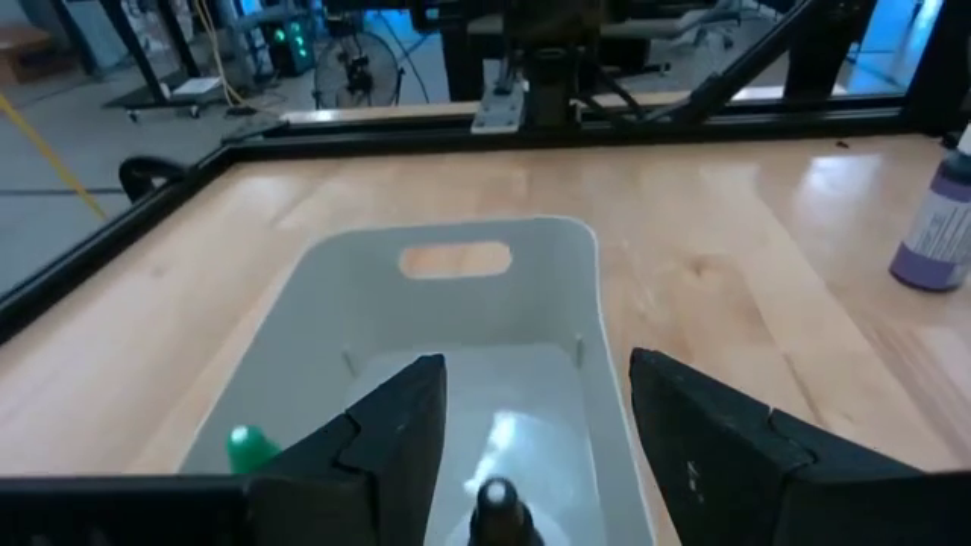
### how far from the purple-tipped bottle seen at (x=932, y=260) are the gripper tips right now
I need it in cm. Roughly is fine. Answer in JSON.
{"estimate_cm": 30}

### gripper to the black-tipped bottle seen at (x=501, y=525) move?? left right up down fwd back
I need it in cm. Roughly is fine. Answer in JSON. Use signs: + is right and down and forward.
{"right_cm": -1, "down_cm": 1, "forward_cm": -3}

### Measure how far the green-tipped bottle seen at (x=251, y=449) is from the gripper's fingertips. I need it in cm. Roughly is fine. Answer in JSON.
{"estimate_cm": 6}

